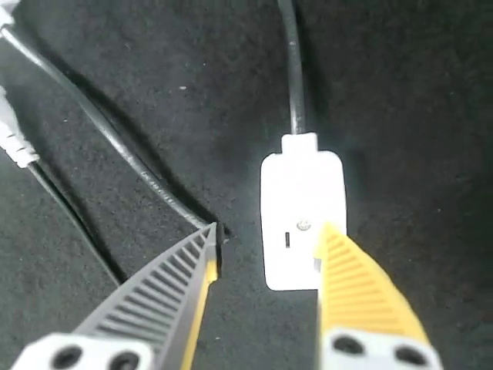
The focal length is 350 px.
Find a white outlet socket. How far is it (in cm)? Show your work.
Pixel: (302, 209)
Edge pixels: (260, 213), (346, 210)
Apparent size = sqrt((346 - 260)**2 + (213 - 210)**2) = 86 px
Real size ~ 3.0 cm
Depth = focal length * real size / apparent size = 350 * 3.0 / 86 = 12.2 cm
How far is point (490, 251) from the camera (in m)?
0.129
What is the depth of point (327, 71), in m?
0.126
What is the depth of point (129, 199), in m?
0.158
